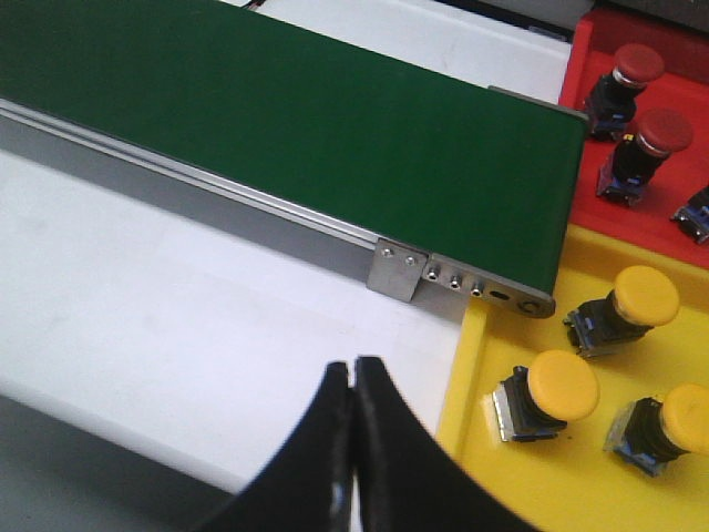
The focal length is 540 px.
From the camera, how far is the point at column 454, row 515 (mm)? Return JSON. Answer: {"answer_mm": 64}
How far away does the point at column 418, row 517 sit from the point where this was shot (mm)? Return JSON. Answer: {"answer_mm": 64}
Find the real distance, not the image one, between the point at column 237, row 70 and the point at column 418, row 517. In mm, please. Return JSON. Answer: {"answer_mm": 377}
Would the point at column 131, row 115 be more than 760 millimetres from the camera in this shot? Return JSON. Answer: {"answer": false}
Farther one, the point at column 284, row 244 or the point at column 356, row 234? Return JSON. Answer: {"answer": "point at column 284, row 244"}
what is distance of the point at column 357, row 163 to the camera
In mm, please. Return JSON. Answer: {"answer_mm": 361}
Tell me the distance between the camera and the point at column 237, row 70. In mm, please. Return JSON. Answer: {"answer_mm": 392}
